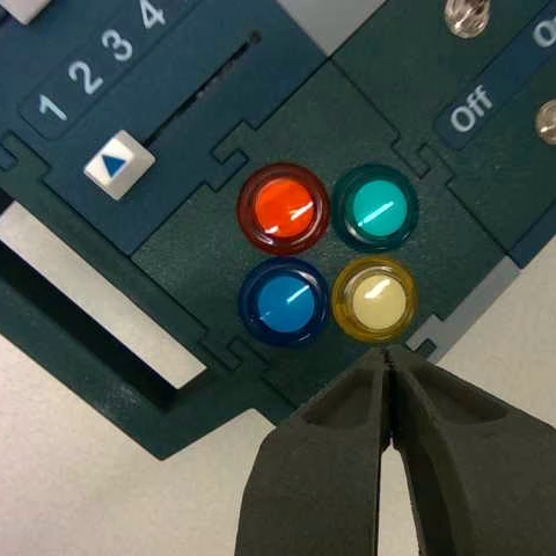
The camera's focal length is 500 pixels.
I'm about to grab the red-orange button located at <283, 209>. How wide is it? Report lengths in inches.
That'd be about 1.3 inches.
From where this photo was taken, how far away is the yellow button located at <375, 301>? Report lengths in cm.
About 18.1 centimetres from the camera.
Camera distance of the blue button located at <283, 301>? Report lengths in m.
Looks like 0.175 metres.
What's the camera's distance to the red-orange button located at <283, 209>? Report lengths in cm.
Looks like 17.2 centimetres.
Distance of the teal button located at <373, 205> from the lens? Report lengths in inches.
About 7.0 inches from the camera.
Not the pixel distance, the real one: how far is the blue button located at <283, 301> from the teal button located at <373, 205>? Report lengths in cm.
About 4.6 centimetres.
